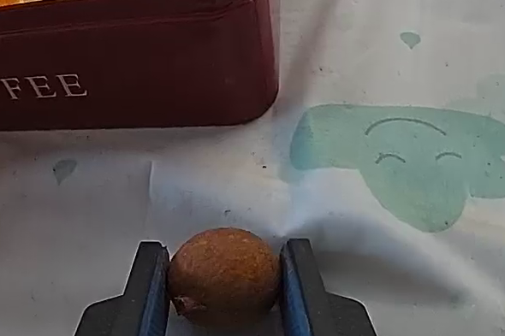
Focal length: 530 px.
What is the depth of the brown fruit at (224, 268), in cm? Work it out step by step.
Physical span ≈ 2.2 cm
Edge pixels: (224, 227), (224, 327)
Span in pixels = 327 − 227 = 100 px
Distance = focal length × physical span / span in pixels = 530 × 2.2 / 100 = 11.7 cm
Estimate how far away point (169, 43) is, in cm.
13.9
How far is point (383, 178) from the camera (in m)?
0.140
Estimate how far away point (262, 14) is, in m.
0.141
